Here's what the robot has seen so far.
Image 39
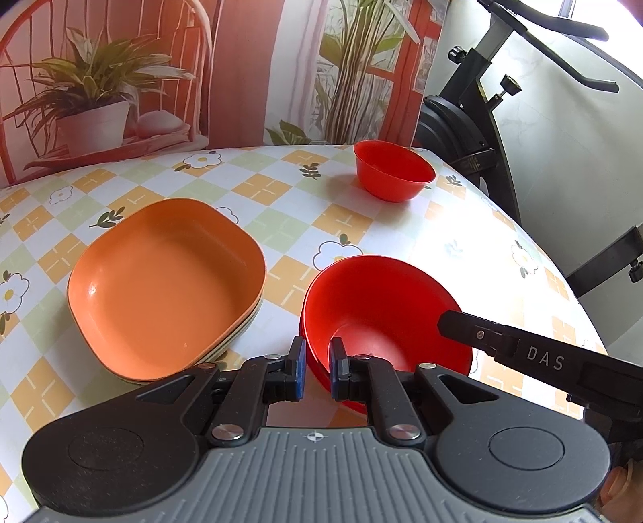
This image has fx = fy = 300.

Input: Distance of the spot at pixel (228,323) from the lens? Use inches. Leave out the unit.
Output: 8.8
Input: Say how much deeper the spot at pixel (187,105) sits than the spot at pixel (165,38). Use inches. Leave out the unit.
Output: 5.0
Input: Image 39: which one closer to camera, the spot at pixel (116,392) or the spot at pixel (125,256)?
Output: spot at pixel (116,392)
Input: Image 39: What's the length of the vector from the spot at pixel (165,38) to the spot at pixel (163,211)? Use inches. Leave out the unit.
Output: 13.7
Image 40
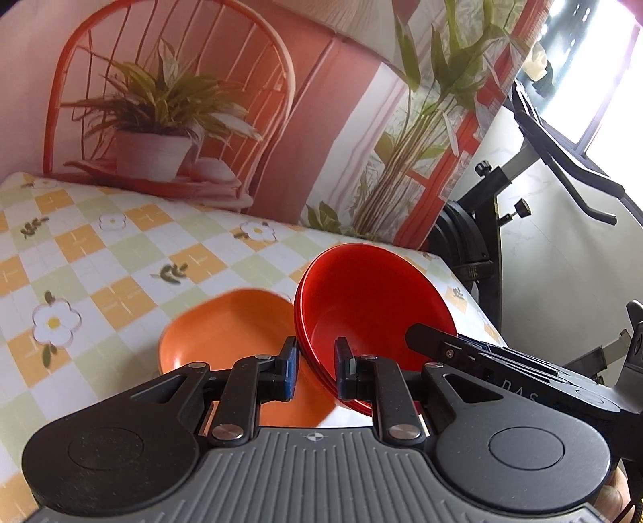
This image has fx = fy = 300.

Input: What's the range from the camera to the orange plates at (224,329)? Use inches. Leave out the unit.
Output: 11.1
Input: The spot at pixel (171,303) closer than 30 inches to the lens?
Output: yep
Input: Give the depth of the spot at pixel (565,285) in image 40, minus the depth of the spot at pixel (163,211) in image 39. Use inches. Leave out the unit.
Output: 20.6
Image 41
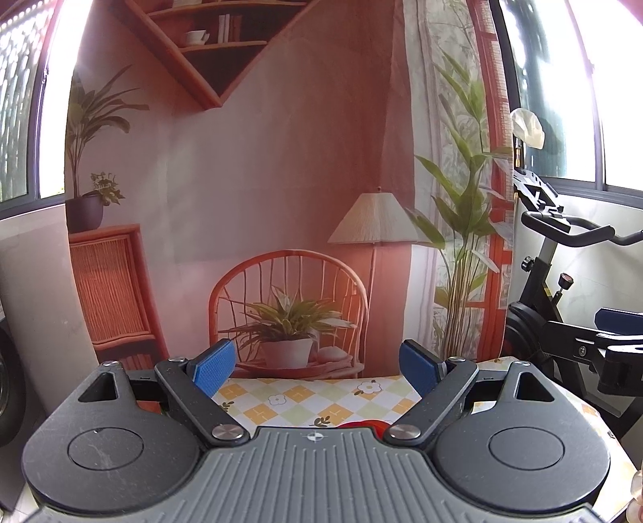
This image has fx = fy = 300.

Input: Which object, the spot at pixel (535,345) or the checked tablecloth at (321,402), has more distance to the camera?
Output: spot at pixel (535,345)
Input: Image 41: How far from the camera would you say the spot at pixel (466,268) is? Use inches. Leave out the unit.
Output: 32.2
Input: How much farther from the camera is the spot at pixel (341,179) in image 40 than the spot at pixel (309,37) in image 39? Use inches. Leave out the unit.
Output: 7.6
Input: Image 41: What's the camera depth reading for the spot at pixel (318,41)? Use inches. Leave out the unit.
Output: 21.9
